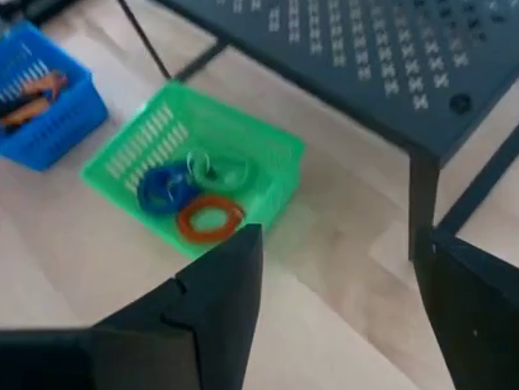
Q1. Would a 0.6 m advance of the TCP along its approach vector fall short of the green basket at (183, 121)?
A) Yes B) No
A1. B

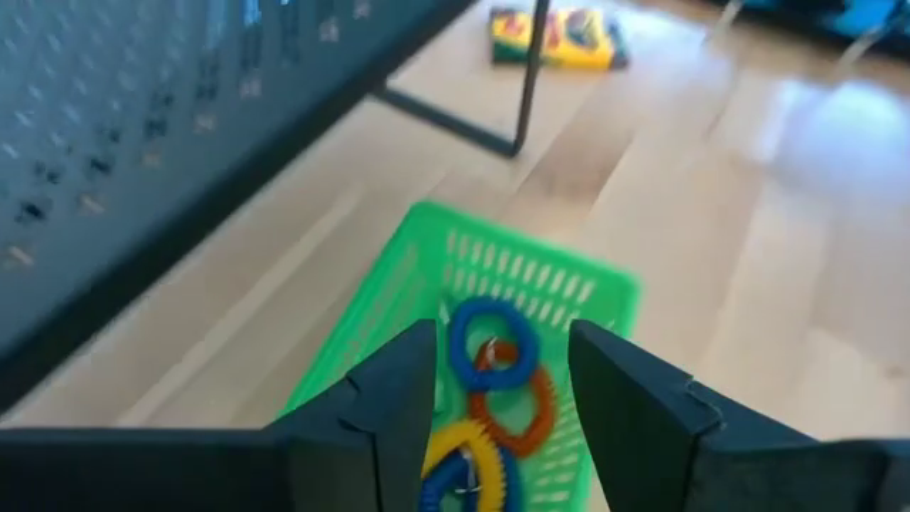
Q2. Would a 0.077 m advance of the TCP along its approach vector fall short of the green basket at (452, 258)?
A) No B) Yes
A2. B

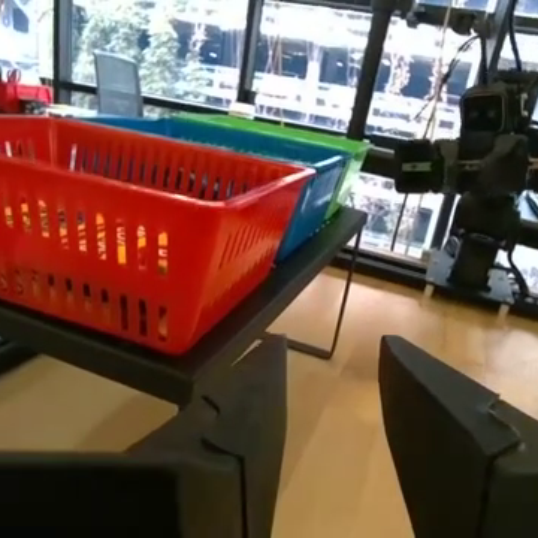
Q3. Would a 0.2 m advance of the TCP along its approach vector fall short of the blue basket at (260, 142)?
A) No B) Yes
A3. B

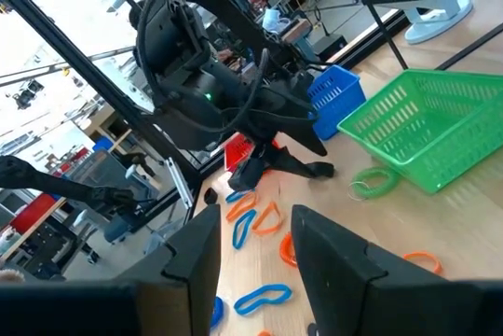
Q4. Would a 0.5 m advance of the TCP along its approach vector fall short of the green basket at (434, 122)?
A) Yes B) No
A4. B

